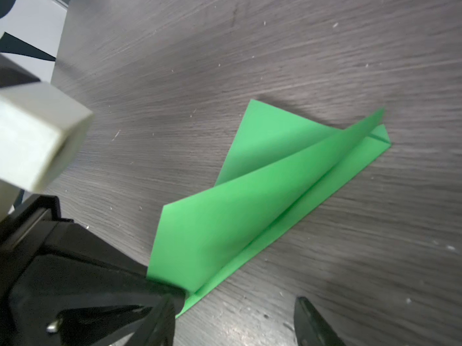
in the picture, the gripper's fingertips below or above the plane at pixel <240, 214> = below
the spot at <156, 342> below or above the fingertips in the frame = below
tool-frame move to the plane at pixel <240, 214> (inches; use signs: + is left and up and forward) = [0, 1, 1]
